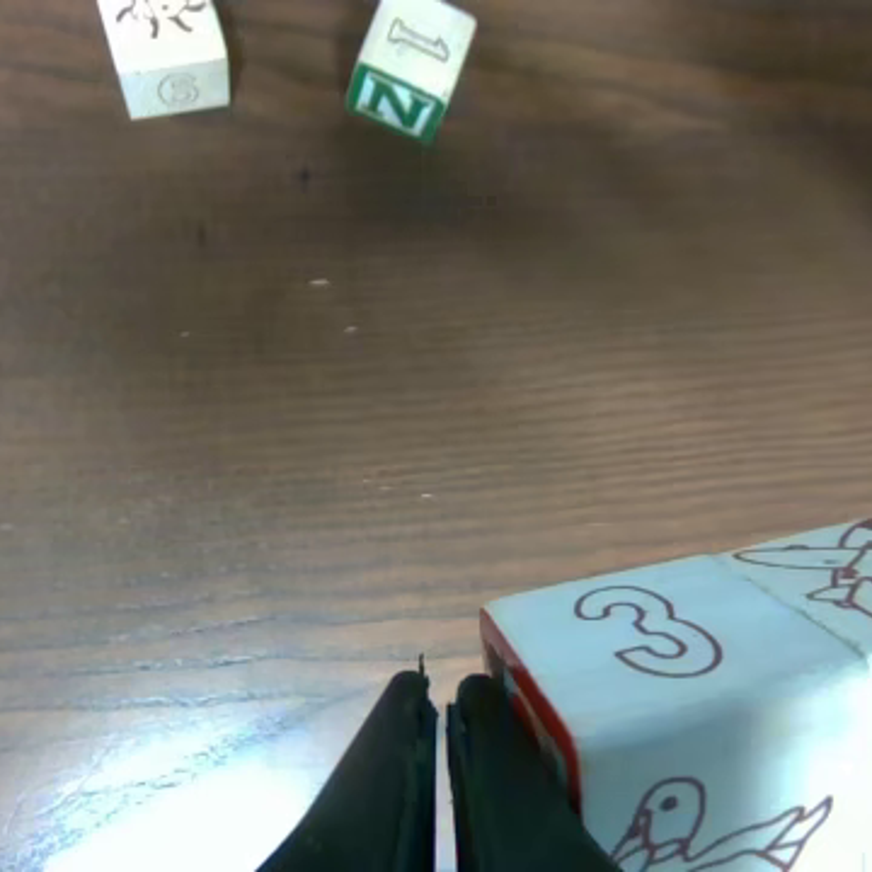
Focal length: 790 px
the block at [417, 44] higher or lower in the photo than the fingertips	higher
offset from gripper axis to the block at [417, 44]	left: 0.9cm; up: 7.5cm
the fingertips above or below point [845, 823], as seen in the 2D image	above
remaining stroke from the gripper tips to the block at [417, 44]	19.0cm
